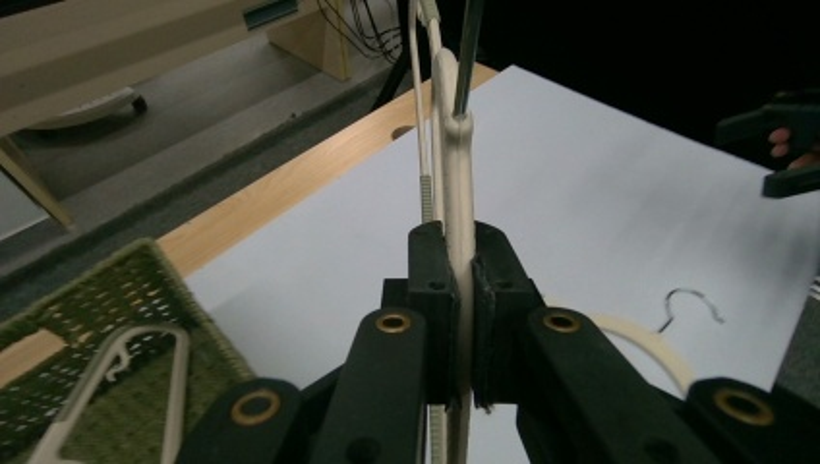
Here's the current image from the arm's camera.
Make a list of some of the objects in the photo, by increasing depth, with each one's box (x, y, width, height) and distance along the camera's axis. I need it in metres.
1. green woven basket: [0, 238, 255, 226]; 0.351 m
2. cream hanger with metal hook: [590, 288, 135, 106]; 0.397 m

